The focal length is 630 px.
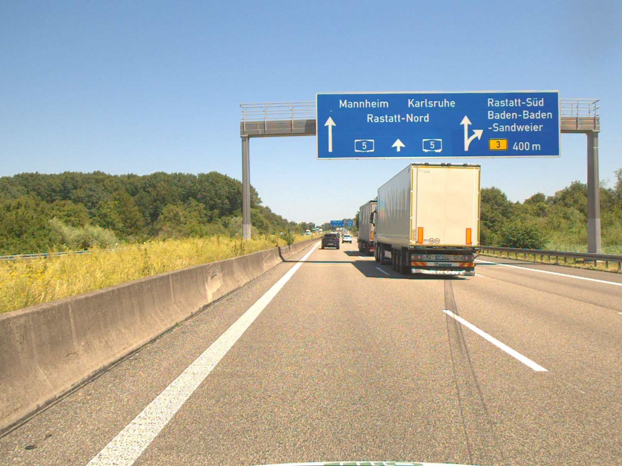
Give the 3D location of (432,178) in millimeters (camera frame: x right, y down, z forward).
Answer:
(4151, -1778, 21355)

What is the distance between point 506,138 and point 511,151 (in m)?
0.71

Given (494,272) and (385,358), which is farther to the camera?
(494,272)

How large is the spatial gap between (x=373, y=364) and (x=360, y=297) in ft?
26.4

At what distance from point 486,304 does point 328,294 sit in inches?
161

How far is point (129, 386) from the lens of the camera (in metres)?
6.38

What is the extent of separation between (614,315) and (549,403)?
7.67m

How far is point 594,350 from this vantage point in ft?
27.9

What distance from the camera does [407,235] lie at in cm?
2344

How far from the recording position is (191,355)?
7.92 meters

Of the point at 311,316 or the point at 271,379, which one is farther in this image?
the point at 311,316

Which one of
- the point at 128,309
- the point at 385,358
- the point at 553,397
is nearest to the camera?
the point at 553,397

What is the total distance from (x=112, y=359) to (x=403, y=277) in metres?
16.5

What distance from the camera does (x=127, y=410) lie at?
5.54 m

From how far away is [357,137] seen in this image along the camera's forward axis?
34.6m

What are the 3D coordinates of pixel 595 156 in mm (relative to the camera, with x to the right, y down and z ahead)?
(15908, -4067, 34396)

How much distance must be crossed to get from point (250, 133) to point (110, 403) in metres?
30.3

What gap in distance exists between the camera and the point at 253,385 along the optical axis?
645cm

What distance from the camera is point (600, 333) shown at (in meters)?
9.96

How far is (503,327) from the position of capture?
10.5m

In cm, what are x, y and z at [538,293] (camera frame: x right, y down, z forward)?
(623, 159, 1696)

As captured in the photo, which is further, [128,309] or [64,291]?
[128,309]

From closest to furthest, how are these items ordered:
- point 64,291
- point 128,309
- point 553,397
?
point 553,397 < point 64,291 < point 128,309
